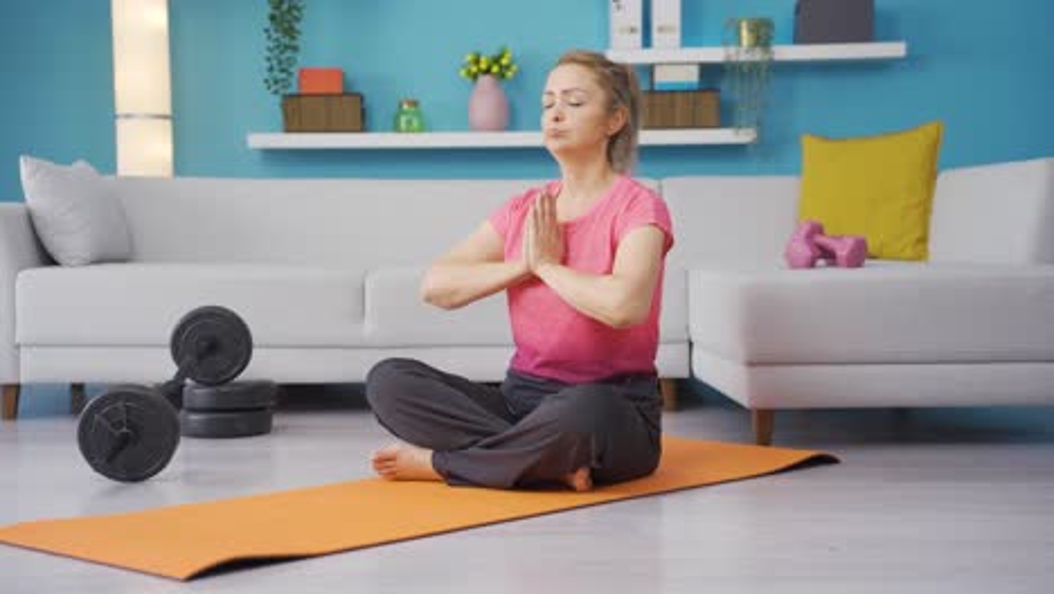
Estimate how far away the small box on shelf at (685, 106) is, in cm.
546.9
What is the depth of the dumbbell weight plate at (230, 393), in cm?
351.4
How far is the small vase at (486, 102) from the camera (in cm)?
553.1
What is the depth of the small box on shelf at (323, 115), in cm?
556.6
